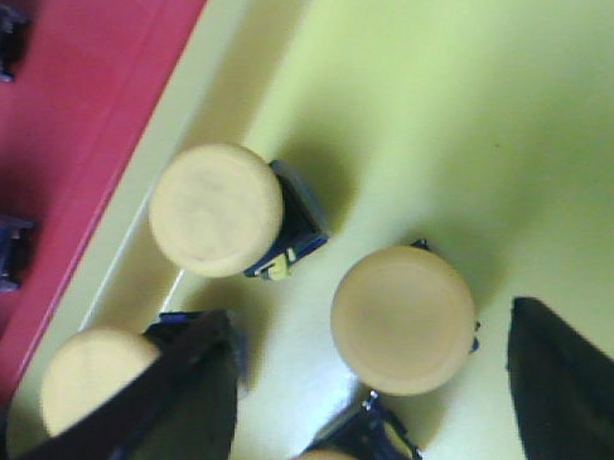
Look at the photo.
The TCP, moving up or down in the tool frame to center on the yellow plastic tray at pixel (523, 82), needs to go 0.023 meters up.
Right now, the yellow-capped button at pixel (402, 309) is 0.050 meters from the gripper tips.
In this image, the yellow plastic tray at pixel (523, 82) sits on the gripper's right.
The distance between the lens and the yellow plastic tray at pixel (523, 82) is 0.237 meters.
